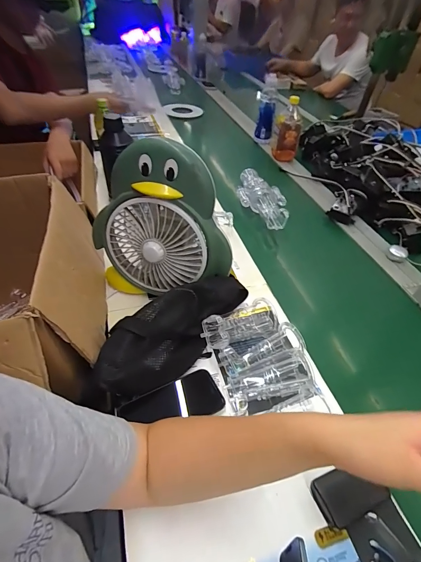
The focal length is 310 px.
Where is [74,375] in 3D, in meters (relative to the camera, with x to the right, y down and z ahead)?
(-0.194, 0.134, 0.443)

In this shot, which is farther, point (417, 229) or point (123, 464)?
point (417, 229)

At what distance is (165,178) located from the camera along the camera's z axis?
47.7cm

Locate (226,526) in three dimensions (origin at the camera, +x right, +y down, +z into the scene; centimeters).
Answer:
(1.9, 29.5, 37.5)

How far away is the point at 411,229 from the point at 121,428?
0.822 meters

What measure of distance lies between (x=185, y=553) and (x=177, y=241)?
41.2cm

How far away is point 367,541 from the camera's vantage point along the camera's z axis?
0.374 m

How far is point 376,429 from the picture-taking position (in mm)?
244

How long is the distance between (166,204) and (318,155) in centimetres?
88.2

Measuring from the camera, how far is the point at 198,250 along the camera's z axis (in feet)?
1.730

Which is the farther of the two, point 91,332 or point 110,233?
point 110,233

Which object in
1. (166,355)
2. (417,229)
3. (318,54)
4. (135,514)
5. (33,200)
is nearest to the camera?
(135,514)

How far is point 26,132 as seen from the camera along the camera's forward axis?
1.350 metres

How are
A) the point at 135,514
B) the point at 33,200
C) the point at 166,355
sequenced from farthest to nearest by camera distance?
the point at 33,200, the point at 166,355, the point at 135,514

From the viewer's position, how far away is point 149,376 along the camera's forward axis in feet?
1.495

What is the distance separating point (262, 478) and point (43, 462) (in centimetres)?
19.7

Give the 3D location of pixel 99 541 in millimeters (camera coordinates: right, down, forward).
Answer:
(-161, 378, 454)

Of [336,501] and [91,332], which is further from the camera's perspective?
[91,332]

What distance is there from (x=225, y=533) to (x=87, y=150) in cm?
107.2

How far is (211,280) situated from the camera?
55.3 cm

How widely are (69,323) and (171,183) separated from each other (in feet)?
0.819

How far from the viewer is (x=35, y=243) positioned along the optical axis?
0.677 meters

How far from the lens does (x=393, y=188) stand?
2.840ft
